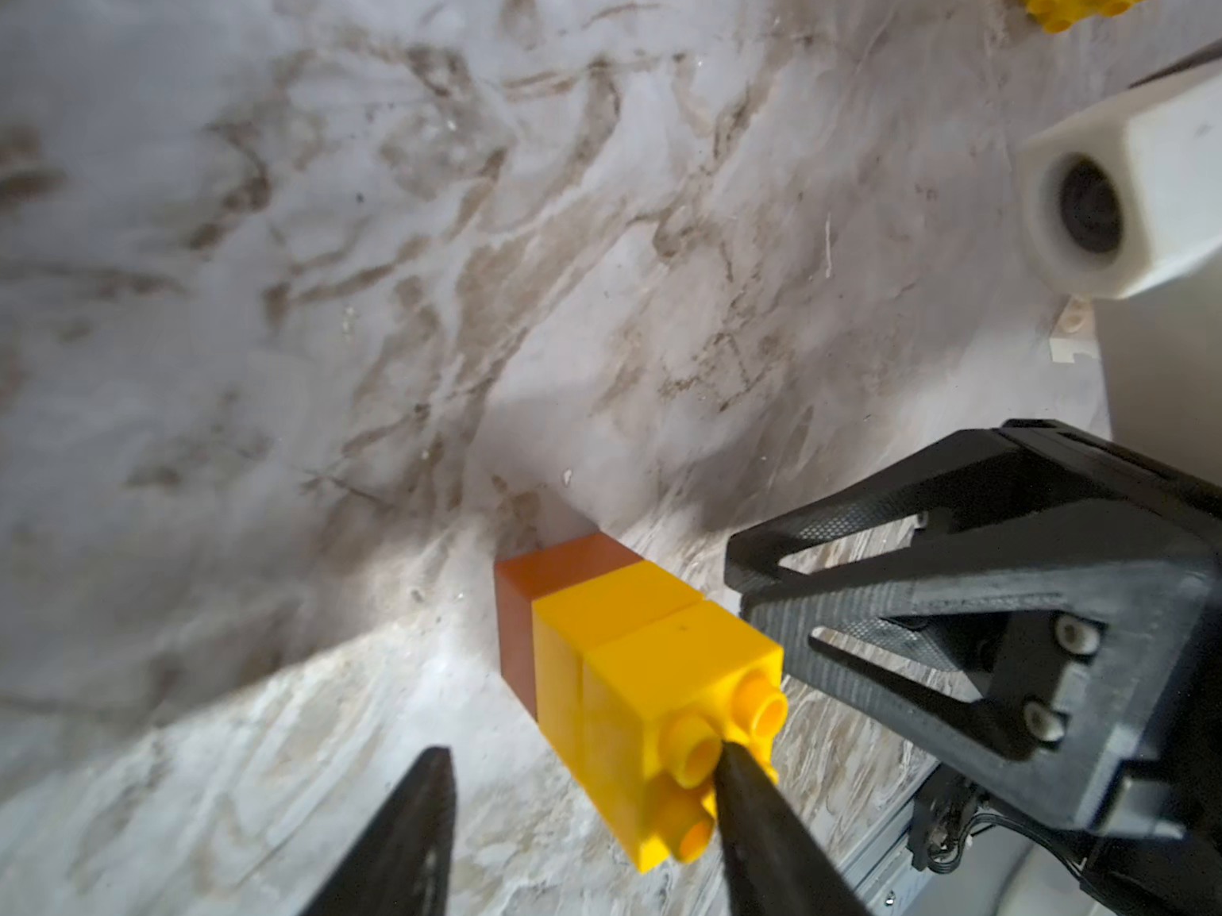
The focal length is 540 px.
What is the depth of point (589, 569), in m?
0.124
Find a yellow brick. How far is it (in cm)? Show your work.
Position in the image: (684, 683)
Edge pixels: (583, 733), (772, 741)
Apparent span = √((772 − 583)² + (741 − 733)²) = 189 px
Real span ≈ 3.4 cm
Distance = focal length × real span ÷ apparent span = 540 × 3.4 ÷ 189 = 9.7 cm
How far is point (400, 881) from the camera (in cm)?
6.9
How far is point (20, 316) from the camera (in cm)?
7.6
